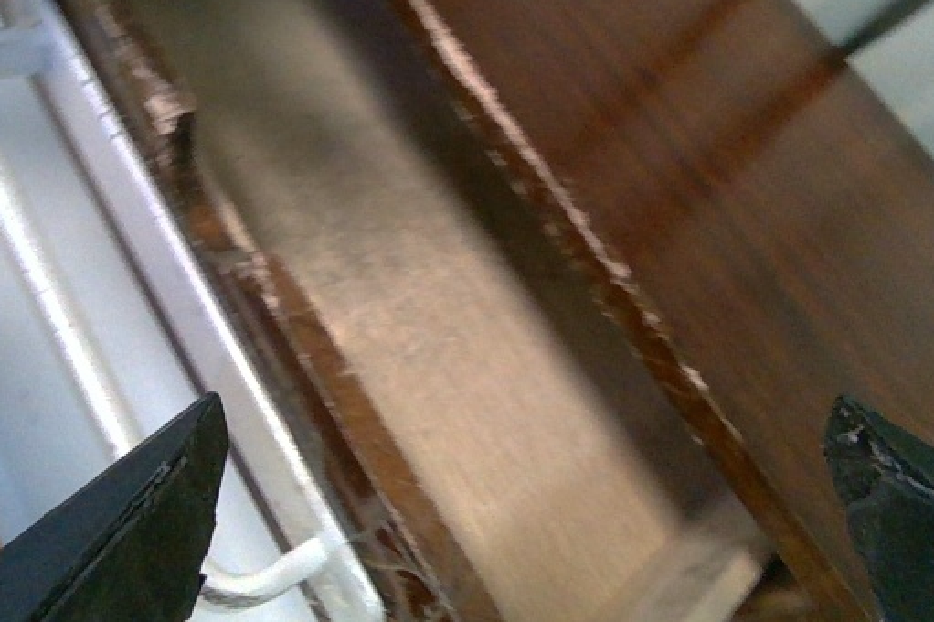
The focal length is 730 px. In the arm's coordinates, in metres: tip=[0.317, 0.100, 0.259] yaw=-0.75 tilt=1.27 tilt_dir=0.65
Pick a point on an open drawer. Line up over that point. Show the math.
Open drawer: at (401, 335)
Spot straight below the gripper: (284, 584)
Gap right in the picture ≈ 0.037 m
Gap up in the picture ≈ 0.096 m
Picture right, in the arm's axes = (cos(yaw), sin(yaw)) = (cos(-0.75), sin(-0.75)) = (0.732, -0.682)
Picture up, in the arm's axes = (-sin(yaw), cos(yaw)) = (0.682, 0.732)
Move = gap right × picture right + gap up × picture up = 0.037 × (0.732, -0.682) + 0.096 × (0.682, 0.732) = (0.093, 0.045) m
Goal = tip + move = (0.317, 0.100) + (0.093, 0.045) = (0.410, 0.145) m
Length of the move = √(0.093² + 0.045²) = 0.103 m
Lined up before the move (within 0.02 m)? 0.103 ≥ 0.02, so no
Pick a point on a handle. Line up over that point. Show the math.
Handle: at (35, 280)
Spot straight below the gripper: (284, 584)
Gap right in the picture ≈ -0.073 m
Gap up in the picture ≈ 0.059 m
Picture right, in the arm's axes = (cos(yaw), sin(yaw)) = (cos(-0.75), sin(-0.75)) = (0.732, -0.682)
Picture up, in the arm's axes = (-sin(yaw), cos(yaw)) = (0.682, 0.732)
Move = gap right × picture right + gap up × picture up = -0.073 × (0.732, -0.682) + 0.059 × (0.682, 0.732) = (-0.013, 0.093) m
Goal = tip + move = (0.317, 0.100) + (-0.013, 0.093) = (0.304, 0.193) m
Length of the move = √((-0.013)² + 0.093²) = 0.094 m
Lined up before the move (within 0.02 m)? 0.094 ≥ 0.02, so no
